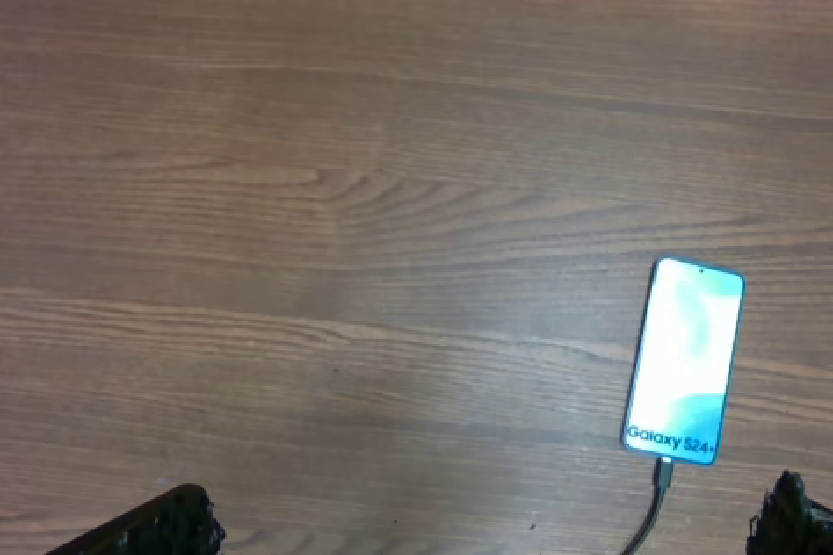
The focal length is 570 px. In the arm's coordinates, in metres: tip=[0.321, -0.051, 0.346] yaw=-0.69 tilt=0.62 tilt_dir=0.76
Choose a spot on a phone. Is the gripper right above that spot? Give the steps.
Phone: pixel (693, 313)
Going straight down, the gripper lands at: (455, 432)
Offset right in the picture ≈ 0.189 m
Offset up in the picture ≈ 0.095 m
Picture right, in the arm's axes = (cos(yaw), sin(yaw)) = (cos(-0.69), sin(-0.69)) = (0.771, -0.637)
Picture up, in the arm's axes = (-sin(yaw), cos(yaw)) = (0.637, 0.771)
Move = offset right * picture right + offset up * picture up = 0.189 * (0.771, -0.637) + 0.095 * (0.637, 0.771) = (0.206, -0.047) m
Target = tip + move = (0.321, -0.051) + (0.206, -0.047) = (0.527, -0.098) m
Distance to move = sqrt(0.206^2 + (-0.047)^2) = 0.211 m
Lined up (within 0.02 m)? 0.211 >= 0.02, so no
